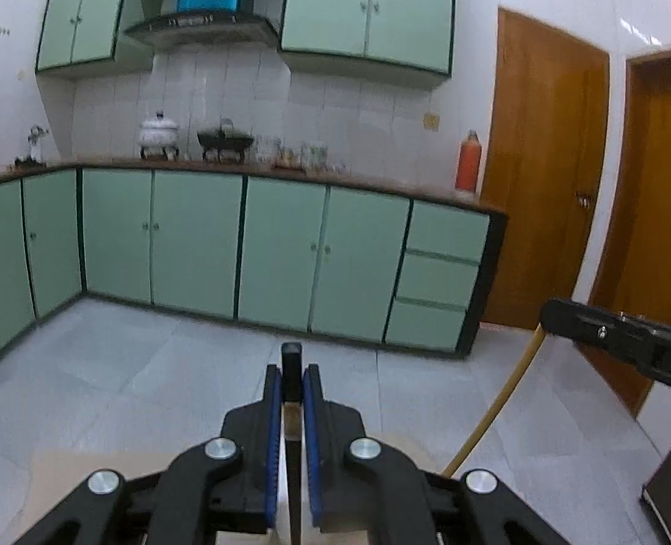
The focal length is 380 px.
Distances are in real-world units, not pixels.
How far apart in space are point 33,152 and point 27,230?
28.34 inches

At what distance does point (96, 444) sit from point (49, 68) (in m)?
2.101

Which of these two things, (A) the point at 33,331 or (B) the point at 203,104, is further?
(B) the point at 203,104

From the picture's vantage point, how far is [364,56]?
150.3 centimetres

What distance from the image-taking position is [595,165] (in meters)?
2.001

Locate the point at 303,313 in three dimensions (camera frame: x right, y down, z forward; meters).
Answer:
(-0.154, 0.196, 1.795)

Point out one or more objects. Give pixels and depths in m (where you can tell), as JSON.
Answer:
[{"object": "cardboard sheet", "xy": [53, 481], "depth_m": 0.322}, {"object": "tan chopstick", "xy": [499, 402]}, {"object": "black chopstick", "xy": [293, 497]}]

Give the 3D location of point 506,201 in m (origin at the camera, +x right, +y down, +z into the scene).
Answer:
(1.058, -0.435, 2.116)

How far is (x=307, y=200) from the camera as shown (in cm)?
162.3

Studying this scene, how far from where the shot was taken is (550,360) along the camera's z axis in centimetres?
201.3

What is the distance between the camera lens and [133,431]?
1028 mm

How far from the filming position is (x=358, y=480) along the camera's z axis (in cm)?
7.5

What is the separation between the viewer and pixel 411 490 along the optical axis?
0.067 meters

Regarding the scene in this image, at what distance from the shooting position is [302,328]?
5.976 ft

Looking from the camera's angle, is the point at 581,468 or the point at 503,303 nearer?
the point at 581,468

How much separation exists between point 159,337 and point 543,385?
1.970 metres

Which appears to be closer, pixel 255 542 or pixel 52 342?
pixel 255 542

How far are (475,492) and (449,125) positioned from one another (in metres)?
2.231
